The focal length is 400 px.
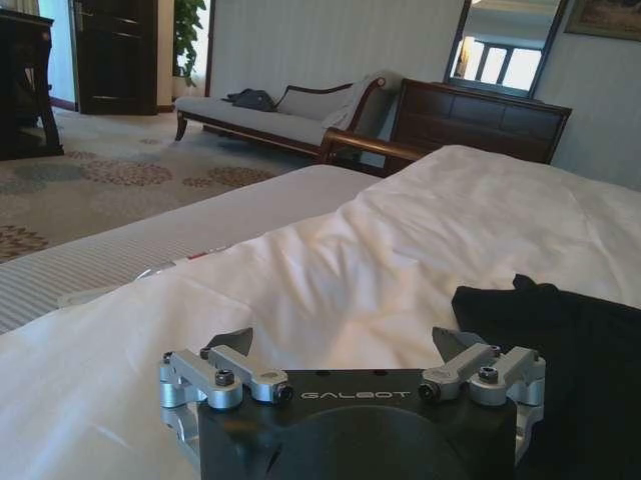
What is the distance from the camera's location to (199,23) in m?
4.764

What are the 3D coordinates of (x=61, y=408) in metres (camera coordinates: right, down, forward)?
(-0.125, 0.078, 0.188)

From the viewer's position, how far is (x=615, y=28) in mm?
2686

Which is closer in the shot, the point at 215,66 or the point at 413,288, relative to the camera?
the point at 413,288

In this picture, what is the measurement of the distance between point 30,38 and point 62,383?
2798 mm

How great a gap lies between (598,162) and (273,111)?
2.692 metres

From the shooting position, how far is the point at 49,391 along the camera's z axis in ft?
0.644

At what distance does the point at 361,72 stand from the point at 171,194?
205.5 cm

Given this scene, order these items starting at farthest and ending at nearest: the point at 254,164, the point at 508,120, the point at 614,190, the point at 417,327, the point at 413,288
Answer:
the point at 254,164 → the point at 508,120 → the point at 614,190 → the point at 413,288 → the point at 417,327

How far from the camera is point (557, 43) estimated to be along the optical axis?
2832mm

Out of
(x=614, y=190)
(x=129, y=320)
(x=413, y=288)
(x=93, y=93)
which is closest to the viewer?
(x=129, y=320)

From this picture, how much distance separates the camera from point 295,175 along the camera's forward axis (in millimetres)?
1420

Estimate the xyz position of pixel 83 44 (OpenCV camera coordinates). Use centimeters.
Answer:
(-216.6, -183.3, 357.0)

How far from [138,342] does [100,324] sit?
0.101 feet

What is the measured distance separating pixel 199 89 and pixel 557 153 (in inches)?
165.73

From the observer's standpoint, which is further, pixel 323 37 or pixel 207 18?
pixel 207 18

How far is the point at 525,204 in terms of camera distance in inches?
31.34

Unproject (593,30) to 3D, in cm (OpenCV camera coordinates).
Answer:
(188.4, -149.8, 273.2)

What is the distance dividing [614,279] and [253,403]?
0.524 meters

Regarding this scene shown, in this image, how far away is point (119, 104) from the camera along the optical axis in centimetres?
403.4

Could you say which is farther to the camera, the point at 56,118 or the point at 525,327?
the point at 56,118

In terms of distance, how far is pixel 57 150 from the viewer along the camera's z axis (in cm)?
251.2

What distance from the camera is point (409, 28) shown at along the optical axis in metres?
3.168
